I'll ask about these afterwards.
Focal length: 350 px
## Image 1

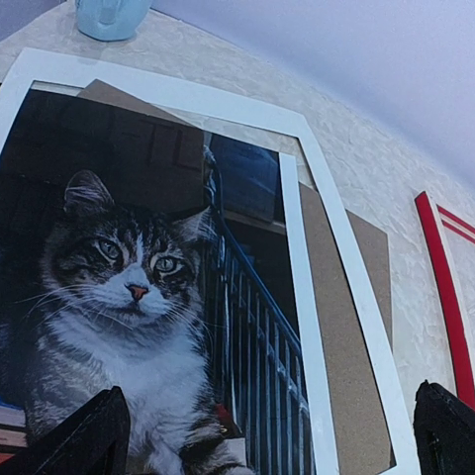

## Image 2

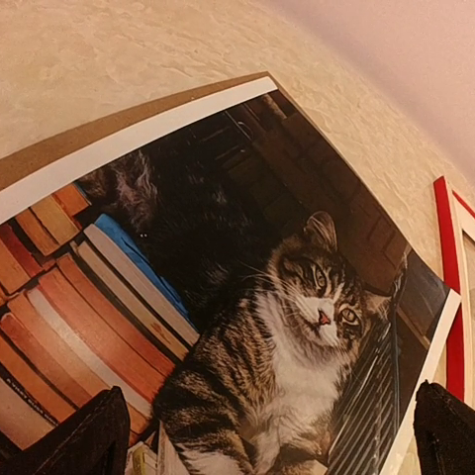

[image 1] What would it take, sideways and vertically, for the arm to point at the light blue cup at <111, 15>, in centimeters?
14.1 left and 15.9 up
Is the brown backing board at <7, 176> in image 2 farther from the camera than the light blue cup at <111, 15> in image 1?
No.
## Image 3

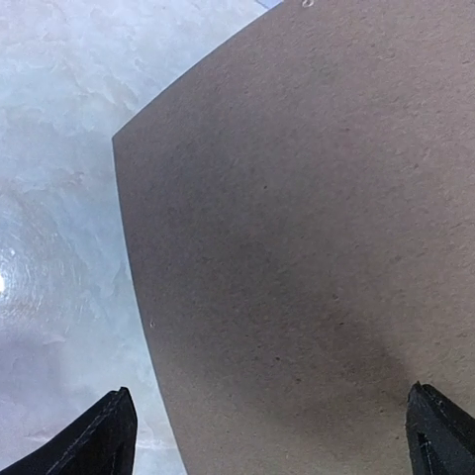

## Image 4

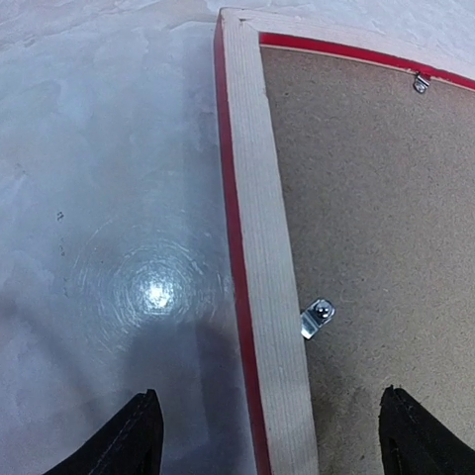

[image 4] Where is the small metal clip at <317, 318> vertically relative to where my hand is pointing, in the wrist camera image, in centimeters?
1.2 up
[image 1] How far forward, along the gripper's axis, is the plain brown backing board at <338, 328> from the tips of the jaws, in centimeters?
12.2
